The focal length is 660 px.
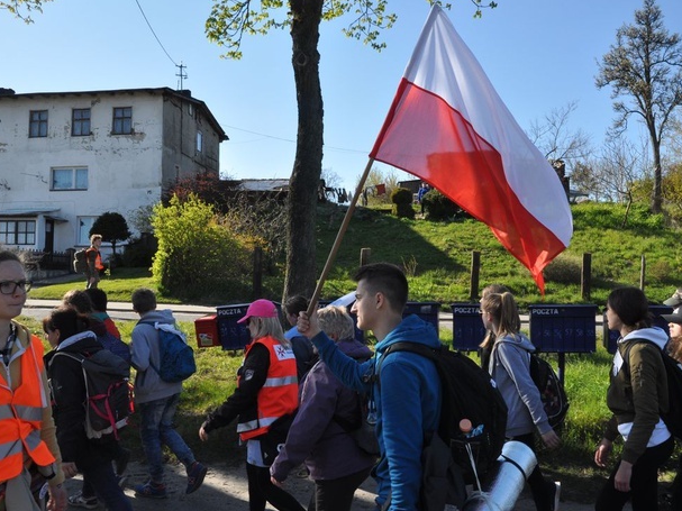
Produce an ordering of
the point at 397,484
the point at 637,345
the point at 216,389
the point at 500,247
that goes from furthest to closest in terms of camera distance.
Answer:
the point at 500,247 > the point at 216,389 > the point at 637,345 > the point at 397,484

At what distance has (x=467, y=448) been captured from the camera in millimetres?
2601

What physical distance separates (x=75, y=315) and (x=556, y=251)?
3192 millimetres

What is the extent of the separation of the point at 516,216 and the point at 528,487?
283 centimetres

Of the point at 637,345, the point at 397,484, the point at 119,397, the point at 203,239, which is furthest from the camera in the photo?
the point at 203,239

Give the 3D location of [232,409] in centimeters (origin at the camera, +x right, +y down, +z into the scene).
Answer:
(-75, 107, 462)

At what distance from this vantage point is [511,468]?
272cm

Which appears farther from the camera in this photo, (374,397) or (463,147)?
(463,147)

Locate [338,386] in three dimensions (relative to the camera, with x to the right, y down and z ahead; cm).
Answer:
(-1, 74, 373)

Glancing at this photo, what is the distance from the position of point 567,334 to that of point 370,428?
17.5 ft

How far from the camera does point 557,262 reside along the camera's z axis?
20.5 meters

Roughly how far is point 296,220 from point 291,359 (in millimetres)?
4653

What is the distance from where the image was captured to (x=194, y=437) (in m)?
6.97

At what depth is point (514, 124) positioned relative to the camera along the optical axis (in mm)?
4099

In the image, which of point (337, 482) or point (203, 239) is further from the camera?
point (203, 239)

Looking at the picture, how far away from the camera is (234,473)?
20.8 ft

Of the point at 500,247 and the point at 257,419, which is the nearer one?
the point at 257,419

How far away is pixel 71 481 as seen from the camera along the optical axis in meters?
6.17

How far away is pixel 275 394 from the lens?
183 inches

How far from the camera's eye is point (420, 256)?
2461cm

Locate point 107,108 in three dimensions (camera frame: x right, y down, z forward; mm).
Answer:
(-12075, -7612, 34559)

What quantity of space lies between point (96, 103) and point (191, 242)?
1907 cm

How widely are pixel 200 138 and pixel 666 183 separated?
26.1 m
